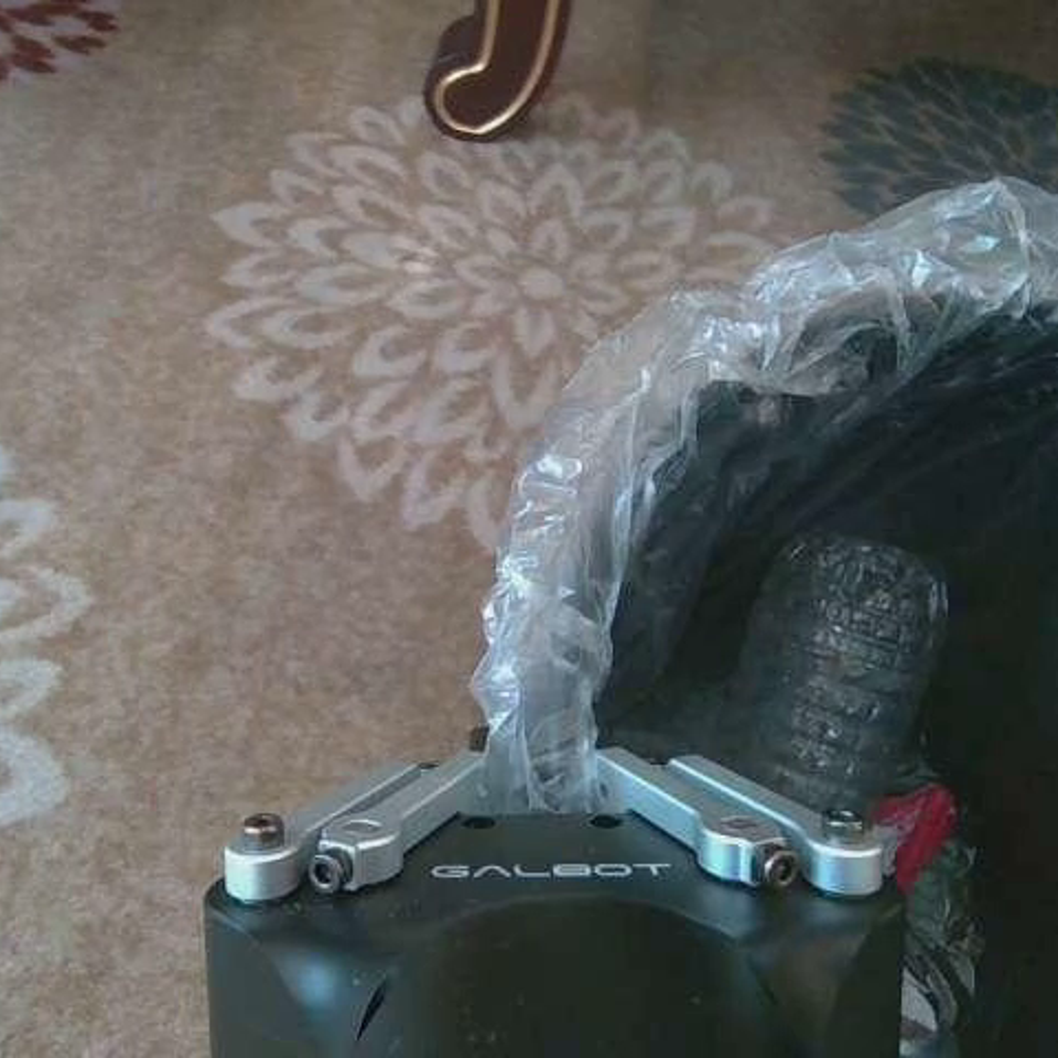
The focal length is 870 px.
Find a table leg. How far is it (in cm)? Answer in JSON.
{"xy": [497, 54], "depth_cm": 63.3}
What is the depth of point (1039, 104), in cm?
84.6
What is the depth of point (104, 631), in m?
0.46
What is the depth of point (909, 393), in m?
0.20
